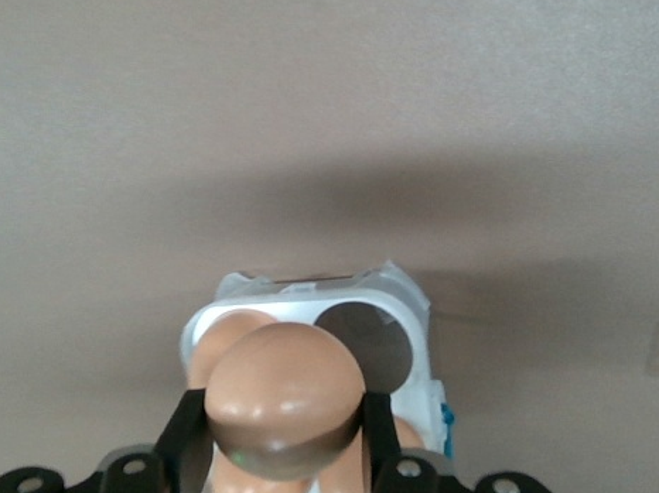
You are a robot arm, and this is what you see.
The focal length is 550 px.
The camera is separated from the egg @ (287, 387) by 5.5 in.
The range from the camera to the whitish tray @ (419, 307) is 8.7 in.
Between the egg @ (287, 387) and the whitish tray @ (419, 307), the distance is 3.7 in.
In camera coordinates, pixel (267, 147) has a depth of 9.4 in.
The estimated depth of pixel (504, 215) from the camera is 8.7 in.
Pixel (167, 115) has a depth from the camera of 9.7 in.
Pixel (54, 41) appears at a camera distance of 10.0 in.
